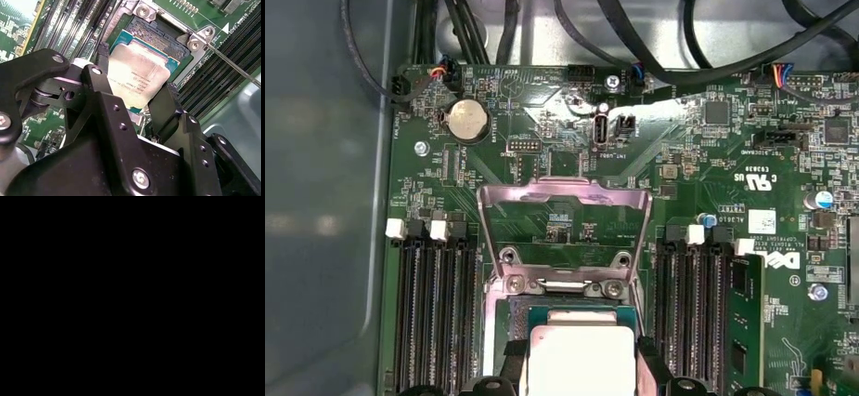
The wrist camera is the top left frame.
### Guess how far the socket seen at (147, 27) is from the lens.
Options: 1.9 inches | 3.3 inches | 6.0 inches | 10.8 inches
6.0 inches

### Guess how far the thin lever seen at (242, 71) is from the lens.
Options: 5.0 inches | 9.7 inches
5.0 inches

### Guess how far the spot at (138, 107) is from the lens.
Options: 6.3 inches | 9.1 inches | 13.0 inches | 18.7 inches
6.3 inches

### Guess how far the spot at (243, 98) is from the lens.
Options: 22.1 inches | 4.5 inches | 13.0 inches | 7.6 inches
7.6 inches

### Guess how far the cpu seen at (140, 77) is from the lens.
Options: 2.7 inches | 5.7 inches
5.7 inches

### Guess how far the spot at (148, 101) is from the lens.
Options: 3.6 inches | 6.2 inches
6.2 inches

